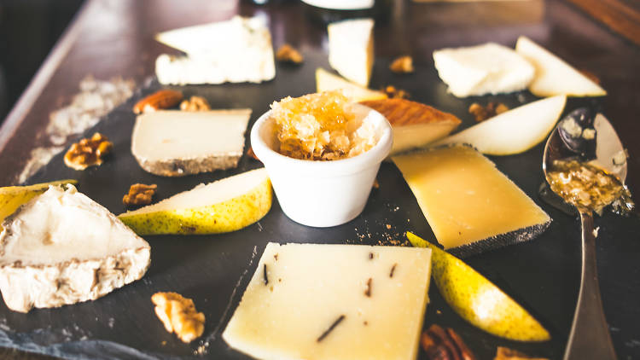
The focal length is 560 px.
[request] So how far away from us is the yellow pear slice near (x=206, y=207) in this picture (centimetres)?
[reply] 24.5 cm.
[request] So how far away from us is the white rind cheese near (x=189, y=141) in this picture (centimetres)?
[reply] 29.7 cm.
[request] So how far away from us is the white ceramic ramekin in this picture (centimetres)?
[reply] 23.3 cm.
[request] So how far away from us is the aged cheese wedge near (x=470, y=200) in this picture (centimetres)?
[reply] 25.7 cm.
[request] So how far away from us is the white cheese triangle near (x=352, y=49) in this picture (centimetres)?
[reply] 36.2 cm.
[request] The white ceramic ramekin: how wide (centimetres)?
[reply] 5.3 cm.
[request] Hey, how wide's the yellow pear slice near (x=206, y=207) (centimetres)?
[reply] 2.3 cm.
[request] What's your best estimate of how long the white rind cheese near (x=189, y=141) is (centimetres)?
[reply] 6.0 cm.
